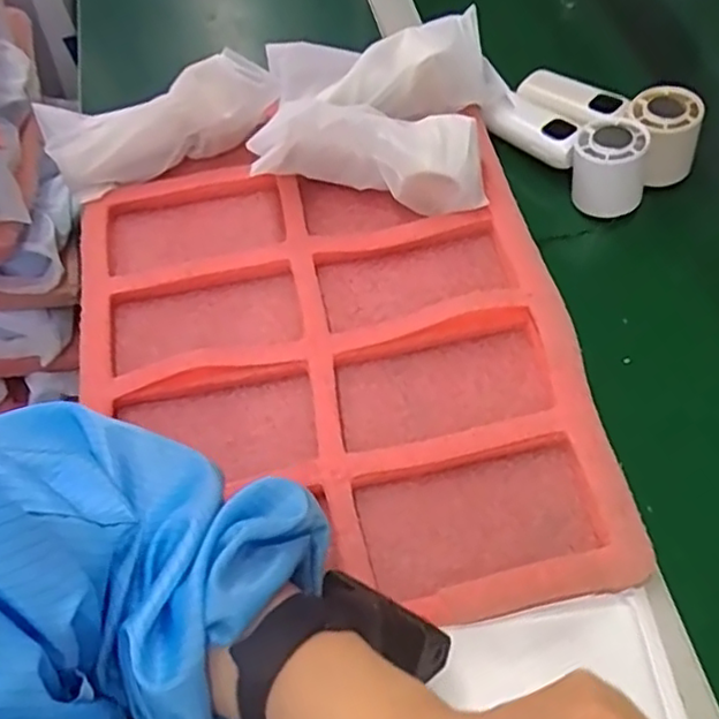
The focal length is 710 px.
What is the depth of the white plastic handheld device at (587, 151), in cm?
57.0
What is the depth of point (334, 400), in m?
0.462
